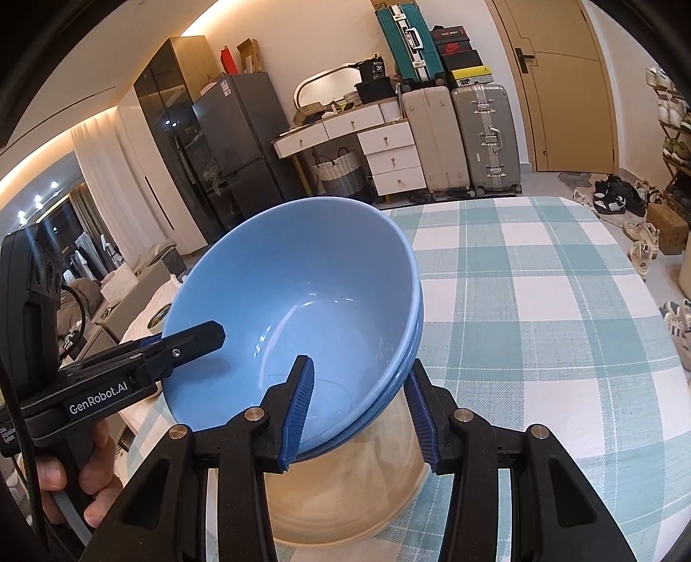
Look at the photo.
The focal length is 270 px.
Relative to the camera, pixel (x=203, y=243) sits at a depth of 2982 mm.
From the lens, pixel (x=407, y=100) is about 1368 mm away.
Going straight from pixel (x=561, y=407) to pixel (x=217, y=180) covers 3092 mm.
